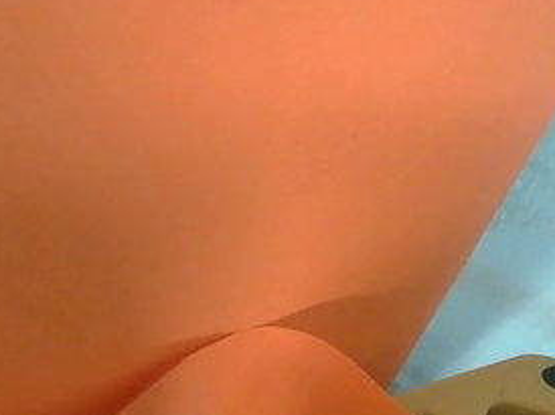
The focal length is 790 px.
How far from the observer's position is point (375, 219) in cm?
10.3

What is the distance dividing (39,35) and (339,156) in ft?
0.147

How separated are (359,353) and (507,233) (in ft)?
0.191

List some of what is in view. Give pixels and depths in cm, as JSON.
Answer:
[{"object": "sheet", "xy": [312, 88], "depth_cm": 7.8}]

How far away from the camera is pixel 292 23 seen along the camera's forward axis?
70mm

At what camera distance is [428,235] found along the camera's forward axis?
0.394 ft

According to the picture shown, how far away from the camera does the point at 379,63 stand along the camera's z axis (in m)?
0.086

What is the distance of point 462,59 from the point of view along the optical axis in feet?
0.335

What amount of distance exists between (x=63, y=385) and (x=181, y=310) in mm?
14

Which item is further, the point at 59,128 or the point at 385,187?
the point at 385,187

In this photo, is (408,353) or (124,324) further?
(408,353)

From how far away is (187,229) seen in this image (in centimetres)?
7.1

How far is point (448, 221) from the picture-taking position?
0.405 ft

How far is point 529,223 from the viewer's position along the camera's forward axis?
175 millimetres

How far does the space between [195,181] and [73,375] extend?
0.066 ft

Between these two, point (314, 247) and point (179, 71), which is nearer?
point (179, 71)

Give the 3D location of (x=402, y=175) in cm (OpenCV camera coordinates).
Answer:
(1.5, -0.4, 10.3)

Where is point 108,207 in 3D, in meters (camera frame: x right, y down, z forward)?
(-0.013, 0.000, 0.061)
